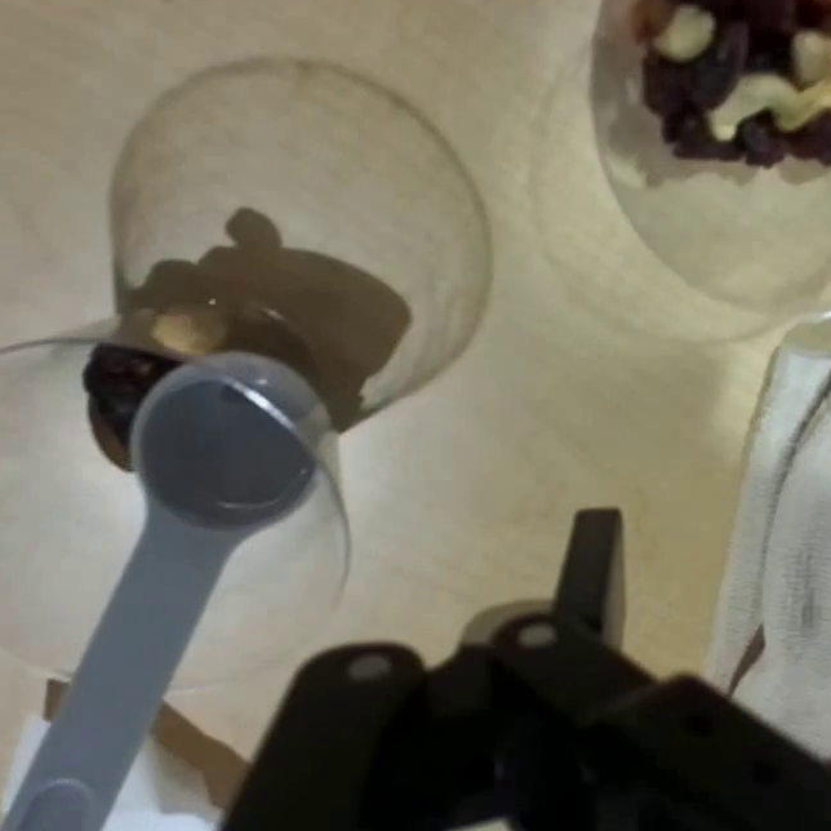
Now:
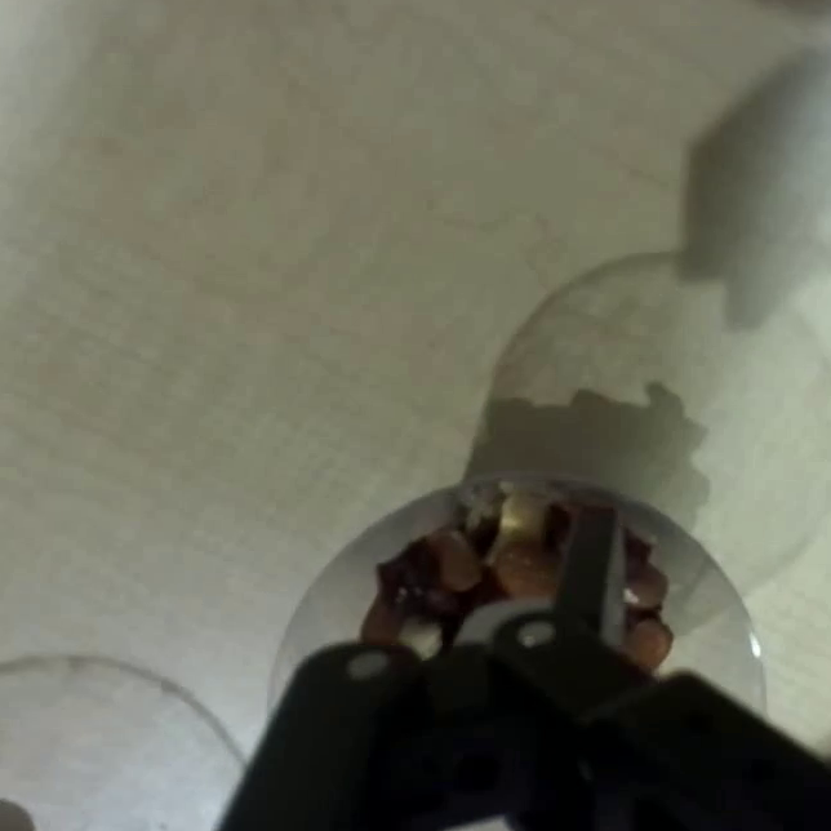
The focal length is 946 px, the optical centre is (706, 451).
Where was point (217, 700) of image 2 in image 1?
[445, 120]
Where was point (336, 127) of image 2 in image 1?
out of view
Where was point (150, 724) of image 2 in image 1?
[381, 141]
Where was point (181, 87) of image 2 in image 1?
out of view
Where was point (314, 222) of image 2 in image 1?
out of view
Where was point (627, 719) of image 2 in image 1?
on the gripper
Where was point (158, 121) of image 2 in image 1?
out of view
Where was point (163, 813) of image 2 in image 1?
[395, 231]
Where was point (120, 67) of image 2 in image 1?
out of view
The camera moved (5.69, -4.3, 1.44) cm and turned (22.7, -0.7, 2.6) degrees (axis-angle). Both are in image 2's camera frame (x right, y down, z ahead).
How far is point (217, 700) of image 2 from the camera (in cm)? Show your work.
In image 1: (445, 120)
Lens distortion: small
With the camera's turn undone = (445, 120) rotated by (-22.7, 0.7, -2.6) degrees = (465, 519)
Disparity in x = 465 − 217 = 248 px
Pixels from centre = 465 − 706 = -241 px
Depth = (focal length × move right − pixels from centre × move ahead) / disparity = (946 × 5.69 − (-241) × 1.44) / 248 = (5382.74 − (-347.04)) / 248 = 5729.78 / 248 = 23.1 cm
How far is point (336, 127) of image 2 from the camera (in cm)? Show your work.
In image 1: out of view, so can't triangulate
Depth by eye ≈ 21.9 cm
